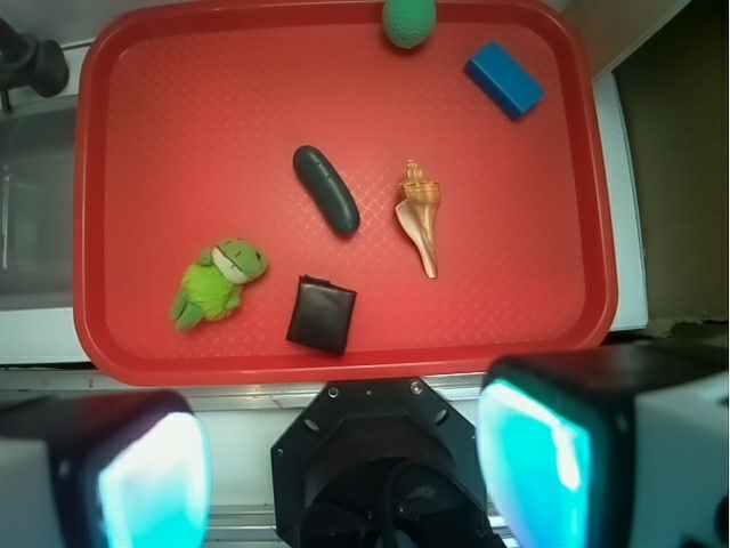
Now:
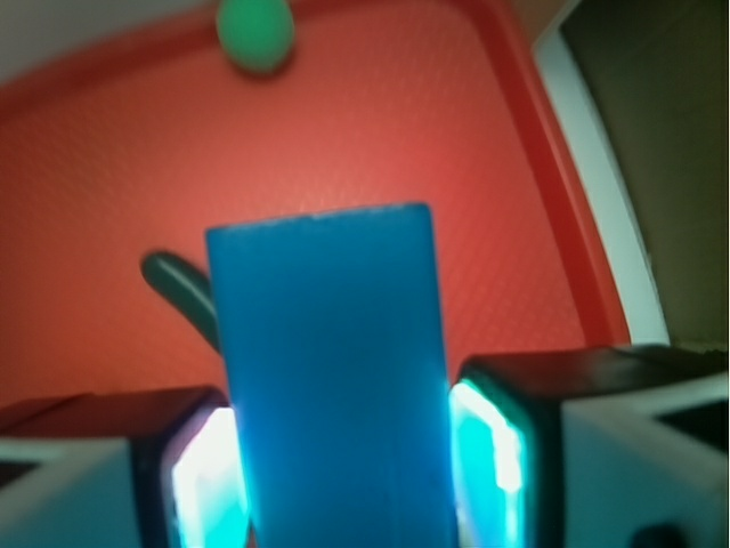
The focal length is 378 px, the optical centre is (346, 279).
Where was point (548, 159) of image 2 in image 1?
[586, 157]
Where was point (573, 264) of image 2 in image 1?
[587, 235]
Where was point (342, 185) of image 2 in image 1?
[440, 140]
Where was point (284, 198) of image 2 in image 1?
[397, 138]
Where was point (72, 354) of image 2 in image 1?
[218, 207]
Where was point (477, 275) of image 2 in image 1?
[518, 226]
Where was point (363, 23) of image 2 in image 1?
[478, 34]
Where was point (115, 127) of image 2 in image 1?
[289, 58]
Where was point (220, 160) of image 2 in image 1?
[359, 101]
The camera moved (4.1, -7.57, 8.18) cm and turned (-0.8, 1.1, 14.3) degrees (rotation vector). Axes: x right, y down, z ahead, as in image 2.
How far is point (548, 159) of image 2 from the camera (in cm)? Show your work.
Same point in image 1: (586, 157)
Lens distortion: too large to triangulate
Estimated depth ≈ 20.7 cm
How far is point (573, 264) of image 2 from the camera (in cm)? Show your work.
Same point in image 1: (587, 235)
Lens distortion: too large to triangulate
Estimated depth ≈ 21.1 cm
